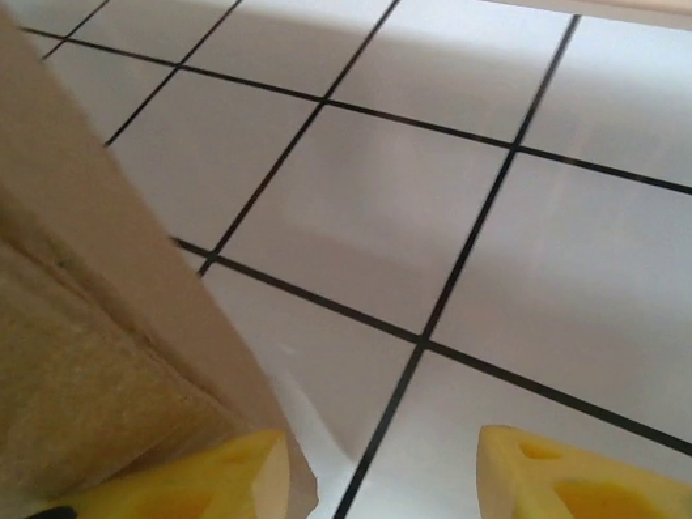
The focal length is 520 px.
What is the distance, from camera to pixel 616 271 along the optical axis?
186 mm

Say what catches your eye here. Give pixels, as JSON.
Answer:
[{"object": "paper box", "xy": [69, 336]}]

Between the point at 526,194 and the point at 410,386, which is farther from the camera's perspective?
the point at 526,194

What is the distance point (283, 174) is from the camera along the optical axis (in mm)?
245

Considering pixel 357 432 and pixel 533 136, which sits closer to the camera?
pixel 357 432

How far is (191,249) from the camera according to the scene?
0.232 meters

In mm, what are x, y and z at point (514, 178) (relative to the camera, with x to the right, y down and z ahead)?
(72, -35, 217)

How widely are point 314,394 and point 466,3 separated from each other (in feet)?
0.753

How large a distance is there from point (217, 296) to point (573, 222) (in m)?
0.147

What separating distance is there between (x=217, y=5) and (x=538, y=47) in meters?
0.201

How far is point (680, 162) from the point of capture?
0.205 meters

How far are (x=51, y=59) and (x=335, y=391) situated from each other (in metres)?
0.296

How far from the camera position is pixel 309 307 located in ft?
0.671

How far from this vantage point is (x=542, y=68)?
248 mm

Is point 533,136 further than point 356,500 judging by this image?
Yes

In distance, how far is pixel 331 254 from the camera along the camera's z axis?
0.216 m

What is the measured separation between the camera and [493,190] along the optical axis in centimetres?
21.6

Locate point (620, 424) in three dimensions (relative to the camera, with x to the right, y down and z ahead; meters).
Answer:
(0.088, 0.053, 0.160)
